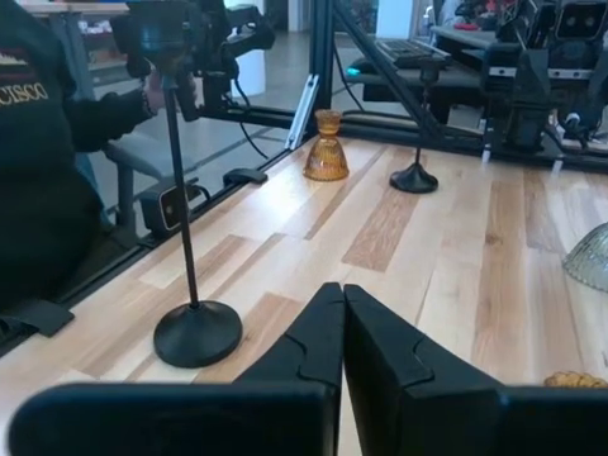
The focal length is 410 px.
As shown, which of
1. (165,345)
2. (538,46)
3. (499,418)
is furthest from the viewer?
(538,46)

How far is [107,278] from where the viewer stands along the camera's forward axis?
1.266 ft

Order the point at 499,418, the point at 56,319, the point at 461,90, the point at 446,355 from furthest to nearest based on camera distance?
the point at 461,90, the point at 56,319, the point at 446,355, the point at 499,418

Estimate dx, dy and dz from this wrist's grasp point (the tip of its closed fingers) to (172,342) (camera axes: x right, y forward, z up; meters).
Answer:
(-0.106, 0.191, -0.065)

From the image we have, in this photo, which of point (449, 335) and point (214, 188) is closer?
point (449, 335)

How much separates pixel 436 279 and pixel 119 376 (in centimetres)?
28.4

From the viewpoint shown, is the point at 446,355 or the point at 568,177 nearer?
the point at 446,355

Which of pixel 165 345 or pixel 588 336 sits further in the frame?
pixel 588 336

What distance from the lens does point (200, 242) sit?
0.445m

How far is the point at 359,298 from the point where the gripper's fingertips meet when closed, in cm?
1.5

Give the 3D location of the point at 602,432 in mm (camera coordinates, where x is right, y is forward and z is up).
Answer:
(25, 34, -17)

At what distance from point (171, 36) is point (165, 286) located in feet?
0.764

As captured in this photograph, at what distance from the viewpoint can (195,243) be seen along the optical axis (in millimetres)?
443

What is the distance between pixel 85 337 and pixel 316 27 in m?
0.612

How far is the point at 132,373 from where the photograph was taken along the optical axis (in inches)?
11.42

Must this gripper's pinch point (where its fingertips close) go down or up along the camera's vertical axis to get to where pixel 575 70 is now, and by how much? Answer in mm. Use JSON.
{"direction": "up", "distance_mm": 197}

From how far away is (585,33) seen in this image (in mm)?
452

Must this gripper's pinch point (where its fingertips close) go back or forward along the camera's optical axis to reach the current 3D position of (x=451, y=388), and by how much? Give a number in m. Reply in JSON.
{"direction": "back", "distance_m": 0.052}

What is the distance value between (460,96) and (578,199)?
1.694ft

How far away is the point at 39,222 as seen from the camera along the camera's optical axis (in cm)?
46.9

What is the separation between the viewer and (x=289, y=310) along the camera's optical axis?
1.151 feet

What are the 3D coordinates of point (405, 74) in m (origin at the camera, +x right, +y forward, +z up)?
(0.251, 1.017, 0.380)

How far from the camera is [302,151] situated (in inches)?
27.79

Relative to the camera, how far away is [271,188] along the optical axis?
57.4 centimetres

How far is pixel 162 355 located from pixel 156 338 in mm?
17

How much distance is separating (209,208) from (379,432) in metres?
0.468

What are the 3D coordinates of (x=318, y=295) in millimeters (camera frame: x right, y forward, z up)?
(3, 97, -16)
